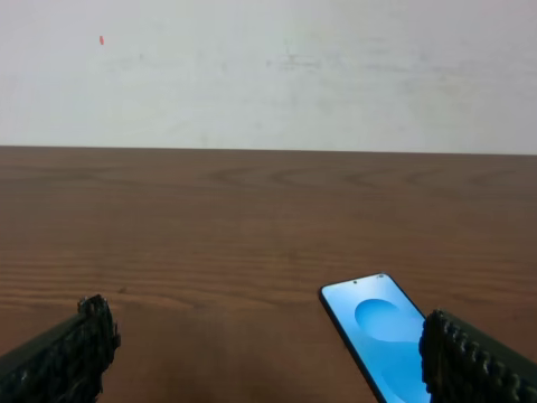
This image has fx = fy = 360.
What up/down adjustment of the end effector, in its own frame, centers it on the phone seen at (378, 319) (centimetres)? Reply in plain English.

The TCP, moving up or down in the gripper's frame to center on the phone seen at (378, 319), needs to go 15.2 cm down.

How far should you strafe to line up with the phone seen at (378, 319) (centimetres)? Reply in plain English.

The off-center distance of the phone seen at (378, 319) from the gripper centerline is 9.4 cm right.

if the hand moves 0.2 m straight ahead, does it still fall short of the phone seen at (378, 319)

No

